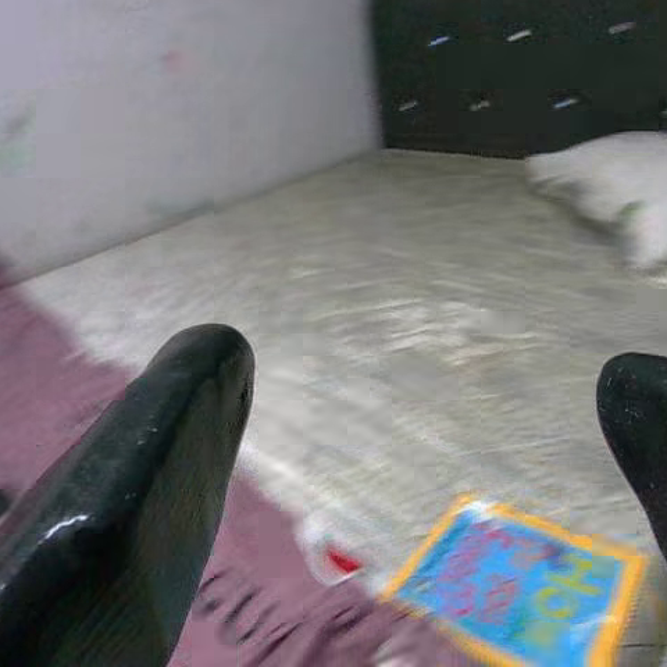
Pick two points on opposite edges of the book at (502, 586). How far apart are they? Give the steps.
Actual size: about 19.1 cm
Edges: (410, 556), (627, 628)
Apparent size = sqrt((627 - 410)^2 + (628 - 556)^2) = 229 px
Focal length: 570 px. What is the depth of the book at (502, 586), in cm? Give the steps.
Depth = focal length * actual size / apparent size = 570 * 19.1 / 229 = 47.5 cm
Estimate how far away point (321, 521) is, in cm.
57.9
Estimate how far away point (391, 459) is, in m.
0.648
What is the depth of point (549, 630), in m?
0.448
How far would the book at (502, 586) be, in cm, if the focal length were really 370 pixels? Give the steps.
Depth = focal length * actual size / apparent size = 370 * 19.1 / 229 = 30.9 cm
